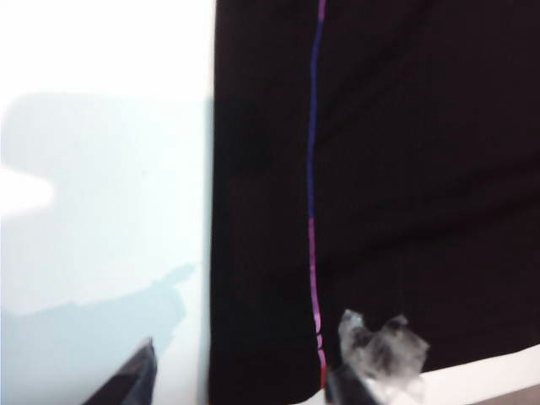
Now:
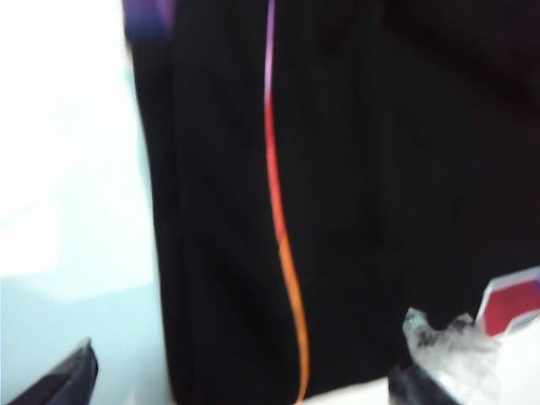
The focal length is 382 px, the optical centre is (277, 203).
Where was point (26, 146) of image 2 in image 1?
out of view
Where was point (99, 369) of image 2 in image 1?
on the gripper
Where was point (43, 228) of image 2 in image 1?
out of view
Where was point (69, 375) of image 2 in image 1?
on the gripper
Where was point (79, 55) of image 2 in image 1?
out of view
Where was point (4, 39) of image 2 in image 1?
out of view
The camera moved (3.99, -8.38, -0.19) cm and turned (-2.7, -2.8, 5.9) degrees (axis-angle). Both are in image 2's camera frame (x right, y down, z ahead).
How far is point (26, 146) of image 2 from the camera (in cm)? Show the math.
In image 1: out of view, so can't triangulate
Depth by eye ≈ 12.9 cm
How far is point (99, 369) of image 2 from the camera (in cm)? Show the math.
In image 1: it moves with the camera, so can't triangulate
Depth by eye ≈ 9.1 cm
